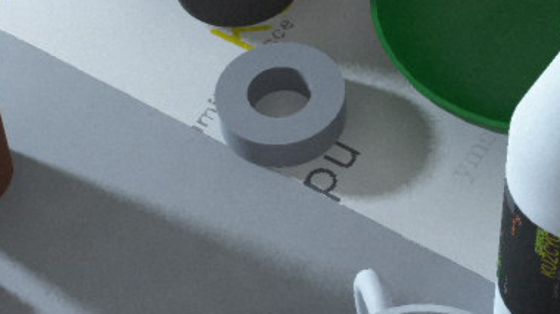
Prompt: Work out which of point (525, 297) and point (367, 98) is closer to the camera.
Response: point (525, 297)

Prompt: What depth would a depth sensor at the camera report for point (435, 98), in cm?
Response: 59

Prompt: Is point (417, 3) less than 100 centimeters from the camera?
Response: yes

